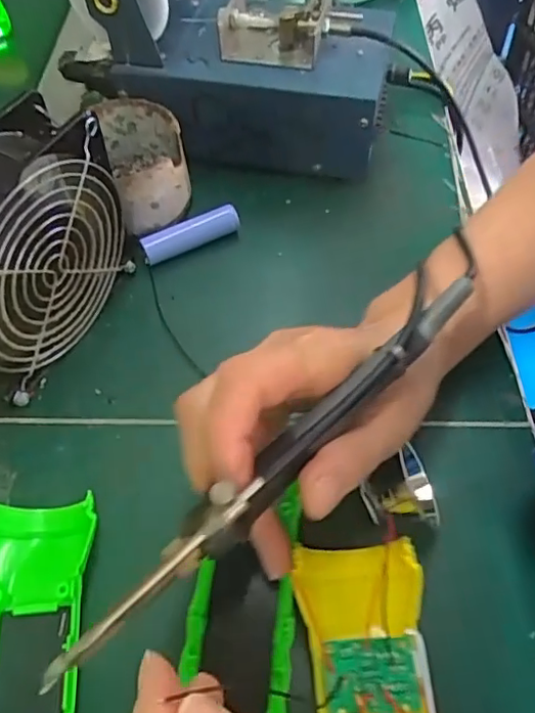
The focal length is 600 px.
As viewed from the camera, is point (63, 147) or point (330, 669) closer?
point (330, 669)

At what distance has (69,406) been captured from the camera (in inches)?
12.90

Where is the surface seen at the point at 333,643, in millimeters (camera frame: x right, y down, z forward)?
(26, 112, 240)

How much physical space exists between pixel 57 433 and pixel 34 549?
0.062 m

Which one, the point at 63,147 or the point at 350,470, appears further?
the point at 63,147

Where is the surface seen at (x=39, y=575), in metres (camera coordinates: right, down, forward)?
(-0.103, 0.098, 0.272)

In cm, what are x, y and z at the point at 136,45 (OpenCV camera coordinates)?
(-8.5, -20.1, 37.9)

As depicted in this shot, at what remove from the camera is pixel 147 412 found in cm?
32.7

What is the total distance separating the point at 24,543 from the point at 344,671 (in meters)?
0.155

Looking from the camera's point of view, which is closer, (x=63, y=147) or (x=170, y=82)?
(x=63, y=147)

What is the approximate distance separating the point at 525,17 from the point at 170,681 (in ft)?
4.459

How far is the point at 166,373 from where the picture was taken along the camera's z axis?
0.344m

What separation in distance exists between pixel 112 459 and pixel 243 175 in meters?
0.224

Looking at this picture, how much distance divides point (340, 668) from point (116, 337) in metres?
0.214

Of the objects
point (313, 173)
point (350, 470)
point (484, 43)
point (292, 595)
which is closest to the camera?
point (350, 470)

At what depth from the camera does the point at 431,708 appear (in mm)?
231

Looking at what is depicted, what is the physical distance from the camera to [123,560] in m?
0.291

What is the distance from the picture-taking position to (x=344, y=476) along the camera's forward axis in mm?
219

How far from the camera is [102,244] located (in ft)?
1.094

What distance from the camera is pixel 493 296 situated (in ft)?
0.968

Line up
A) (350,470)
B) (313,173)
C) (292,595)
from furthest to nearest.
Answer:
(313,173)
(292,595)
(350,470)

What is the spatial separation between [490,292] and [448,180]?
0.165 metres

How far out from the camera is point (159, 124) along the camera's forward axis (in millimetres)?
388
